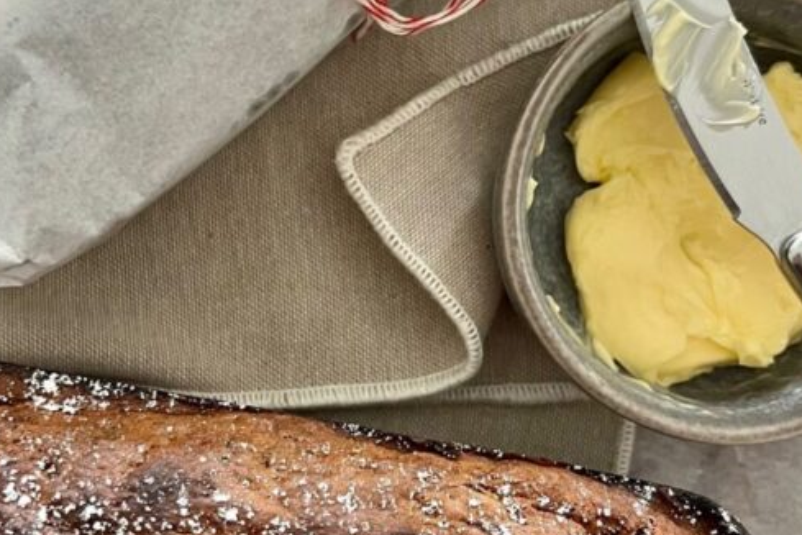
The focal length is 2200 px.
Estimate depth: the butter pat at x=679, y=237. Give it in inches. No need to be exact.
20 inches.
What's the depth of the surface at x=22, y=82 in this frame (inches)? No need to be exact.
18 inches.
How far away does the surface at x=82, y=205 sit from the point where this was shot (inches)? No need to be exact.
19 inches.
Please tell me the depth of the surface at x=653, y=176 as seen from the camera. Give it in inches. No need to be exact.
20 inches.
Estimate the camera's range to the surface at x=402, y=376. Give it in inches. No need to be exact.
21 inches.
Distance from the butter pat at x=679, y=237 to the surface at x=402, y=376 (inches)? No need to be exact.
3 inches.
